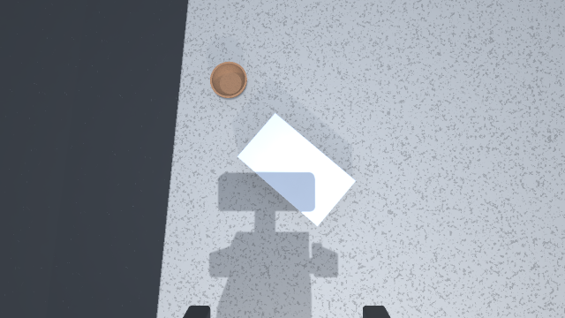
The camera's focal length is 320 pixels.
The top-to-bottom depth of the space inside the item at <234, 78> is 1.5cm.
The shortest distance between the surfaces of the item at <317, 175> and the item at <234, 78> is 5.4cm.
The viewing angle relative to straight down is 6°.
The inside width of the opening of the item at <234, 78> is 4.5cm.
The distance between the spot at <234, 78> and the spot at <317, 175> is 17.9cm.
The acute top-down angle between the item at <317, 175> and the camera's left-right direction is 41°.
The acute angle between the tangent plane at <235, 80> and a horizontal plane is 1°.
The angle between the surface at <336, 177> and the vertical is 90°.
